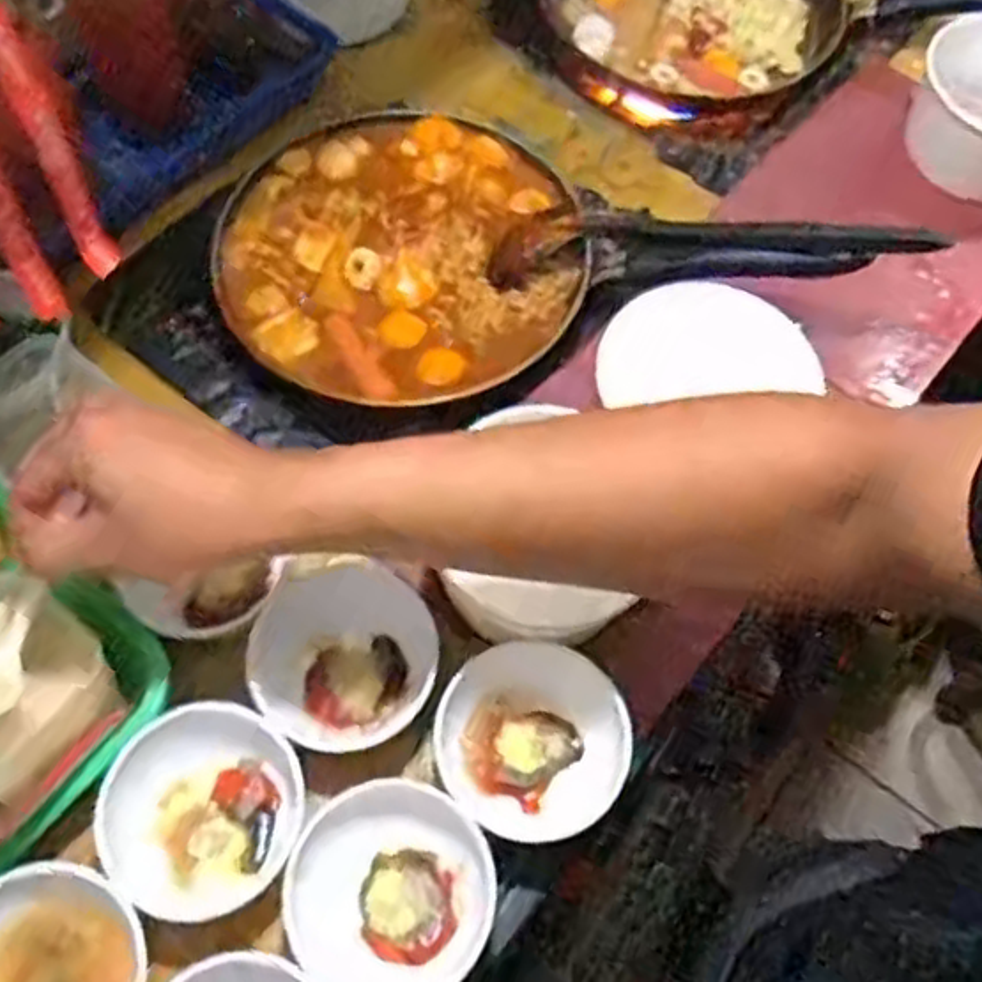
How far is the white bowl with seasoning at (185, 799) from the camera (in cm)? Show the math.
Edge pixels: (203, 701), (203, 924)
True span ≈ 10.8 cm
Span in pixels = 924 − 701 = 223 px
Focal length ≈ 1070 px
Distance = focal length × true span / span in pixels = 1070 × 10.8 / 223 = 51.8 cm
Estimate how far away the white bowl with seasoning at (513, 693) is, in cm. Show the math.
Edge pixels: (532, 641), (532, 845)
True span ≈ 10.3 cm
Span in pixels = 845 − 641 = 204 px
Distance = focal length × true span / span in pixels = 1070 × 10.3 / 204 = 54.0 cm
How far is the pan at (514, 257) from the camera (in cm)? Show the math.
Edge pixels: (212, 285), (947, 243)
True span ≈ 46.2 cm
Span in pixels = √((947 − 212)² + (285 − 243)²) = 736 px
Distance = focal length × true span / span in pixels = 1070 × 46.2 / 736 = 67.2 cm
